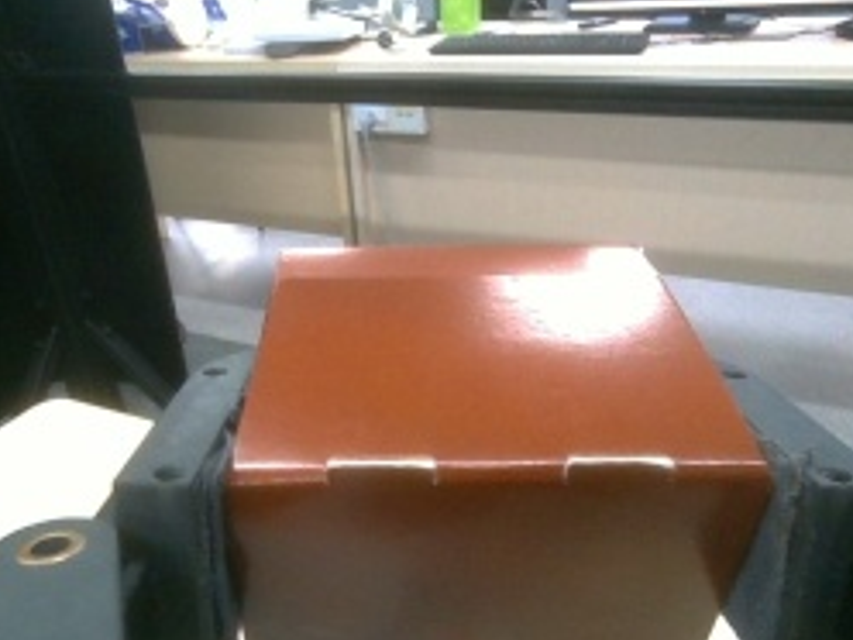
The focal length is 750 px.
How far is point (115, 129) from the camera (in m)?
1.28
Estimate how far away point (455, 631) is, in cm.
8.6
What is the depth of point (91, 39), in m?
1.23
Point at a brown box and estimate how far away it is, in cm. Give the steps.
Location: (500, 483)
Opposite edges: (232, 505), (761, 505)
Apparent span = 761 - 232 = 529 px
Physical span ≈ 5.4 cm
Depth = focal length * physical span / apparent span = 750 * 5.4 / 529 = 7.7 cm
